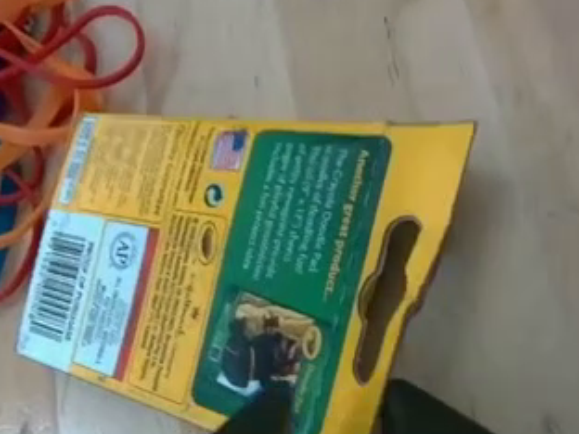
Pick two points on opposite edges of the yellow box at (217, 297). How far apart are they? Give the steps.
Physical span ≈ 6.7 cm
Edges: (176, 413), (281, 122)
Span in the image = sqrt((281 - 176)^2 + (413 - 122)^2) = 309 px
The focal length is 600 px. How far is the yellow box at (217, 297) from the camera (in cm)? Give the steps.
Distance = focal length * physical span / span in the image = 600 * 6.7 / 309 = 13.0 cm
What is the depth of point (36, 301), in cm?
16.3
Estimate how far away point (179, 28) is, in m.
0.172
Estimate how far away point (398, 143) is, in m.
0.116
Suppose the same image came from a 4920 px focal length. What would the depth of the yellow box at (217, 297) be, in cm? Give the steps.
Distance = focal length * physical span / span in the image = 4920 * 6.7 / 309 = 106.7 cm
